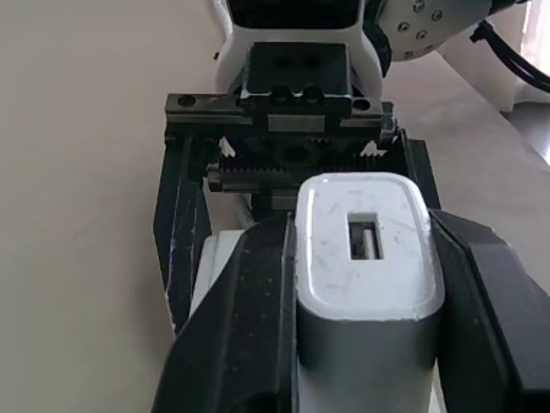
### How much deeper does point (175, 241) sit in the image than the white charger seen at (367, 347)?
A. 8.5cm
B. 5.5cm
A. 8.5cm

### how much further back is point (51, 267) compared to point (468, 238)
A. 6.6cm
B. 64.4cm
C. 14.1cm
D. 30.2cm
C. 14.1cm

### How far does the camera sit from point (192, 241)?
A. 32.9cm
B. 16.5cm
B. 16.5cm

